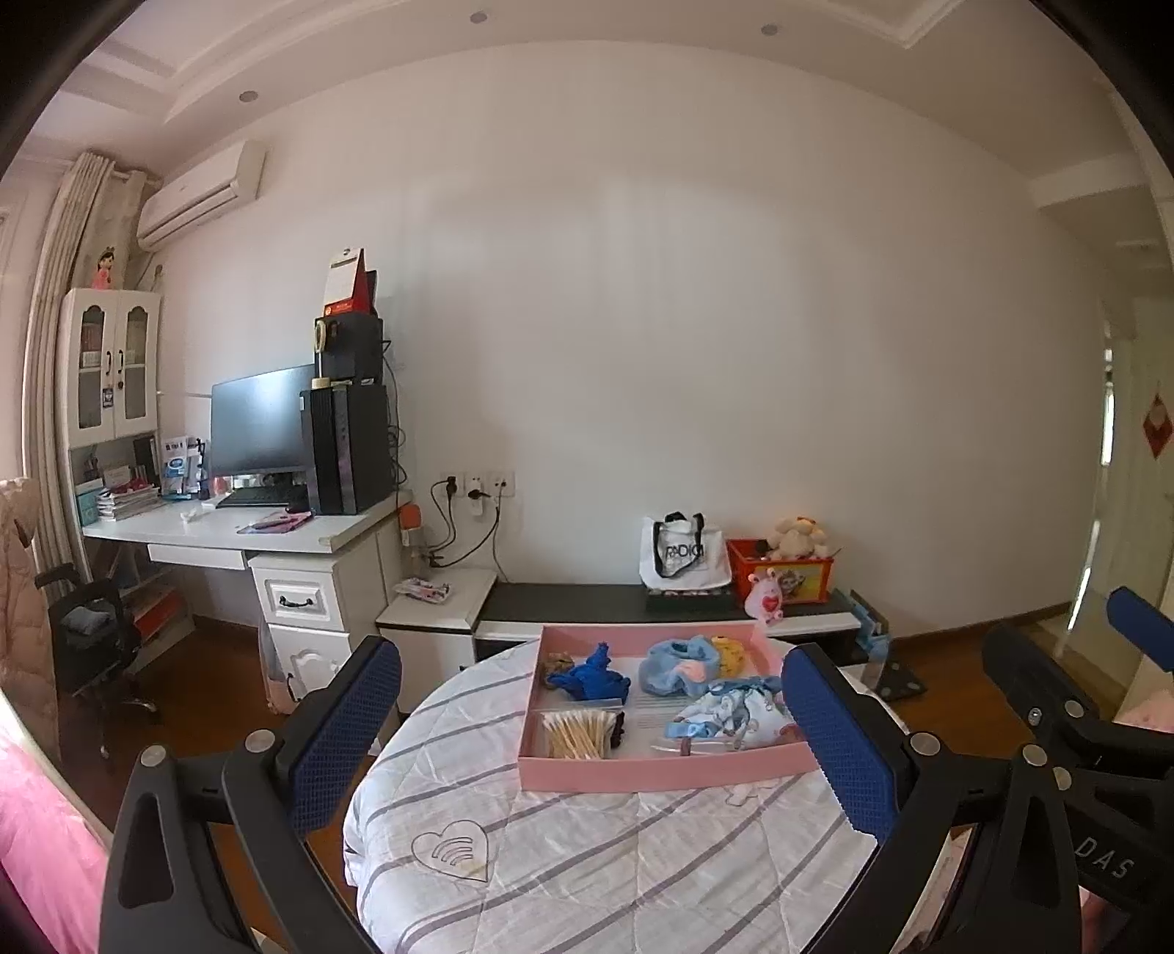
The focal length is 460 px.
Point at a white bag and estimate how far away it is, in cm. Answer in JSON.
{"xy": [682, 555], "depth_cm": 148.0}
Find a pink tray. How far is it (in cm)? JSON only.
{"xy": [658, 773], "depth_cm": 38.2}
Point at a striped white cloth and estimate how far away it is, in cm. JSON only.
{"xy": [731, 869], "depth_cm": 28.8}
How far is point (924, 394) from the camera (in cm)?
142.9
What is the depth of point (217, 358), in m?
1.429
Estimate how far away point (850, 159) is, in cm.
119.1
